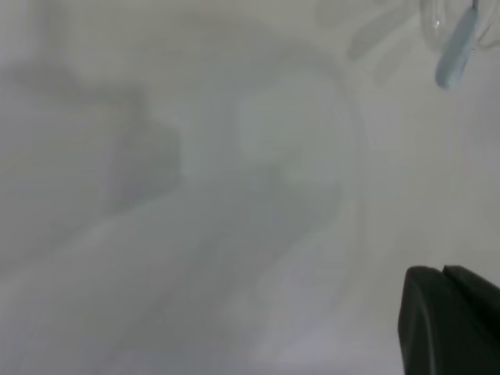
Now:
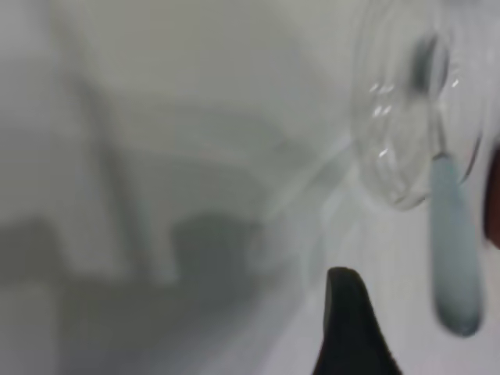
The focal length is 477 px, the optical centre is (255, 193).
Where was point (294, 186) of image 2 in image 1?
[369, 31]
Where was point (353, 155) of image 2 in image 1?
[412, 23]
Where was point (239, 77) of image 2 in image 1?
out of view
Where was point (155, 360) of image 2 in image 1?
[284, 100]
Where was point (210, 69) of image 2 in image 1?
out of view
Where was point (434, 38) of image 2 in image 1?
out of view
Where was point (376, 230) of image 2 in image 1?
[418, 86]
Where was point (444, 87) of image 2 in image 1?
out of view
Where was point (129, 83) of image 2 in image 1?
out of view
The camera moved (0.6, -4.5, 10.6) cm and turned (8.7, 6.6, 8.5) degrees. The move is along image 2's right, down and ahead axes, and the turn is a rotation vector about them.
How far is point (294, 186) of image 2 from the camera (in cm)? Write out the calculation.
Match in image 1: (369, 31)
Lens distortion: small
With the camera's turn undone = (369, 31) rotated by (-8.7, -6.6, -8.5) degrees = (291, 100)
Disparity in y = 100 − 186 = -86 px
Pixels from centre = 100 − 193 = -93 px
Depth = (focal length × move down − pixels from centre × move ahead) ÷ disparity = (477 × (-4.5) − (-93) × 10.6) ÷ (-86) = (-2146.5 − (-985.8)) ÷ (-86) = -1160.7 ÷ (-86) = 13.5 cm
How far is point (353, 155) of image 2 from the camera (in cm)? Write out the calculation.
Match in image 1: (412, 23)
Lens distortion: small
With the camera's turn undone = (412, 23) rotated by (-8.7, -6.6, -8.5) degrees = (328, 89)
Disparity in y = 89 − 155 = -66 px
Pixels from centre = 89 − 193 = -104 px
Depth = (focal length × move down − pixels from centre × move ahead) ÷ disparity = (477 × (-4.5) − (-104) × 10.6) ÷ (-66) = (-2146.5 − (-1102.4)) ÷ (-66) = -1044.1 ÷ (-66) = 15.8 cm
